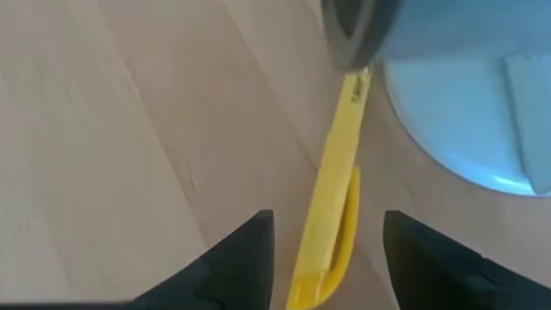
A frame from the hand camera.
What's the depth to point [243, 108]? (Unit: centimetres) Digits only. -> 15.0
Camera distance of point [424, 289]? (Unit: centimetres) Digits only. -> 7.9
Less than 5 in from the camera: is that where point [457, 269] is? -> yes
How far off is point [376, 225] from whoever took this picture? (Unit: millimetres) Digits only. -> 130
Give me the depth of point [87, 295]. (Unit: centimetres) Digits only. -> 12.8
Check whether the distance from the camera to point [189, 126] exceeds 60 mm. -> yes
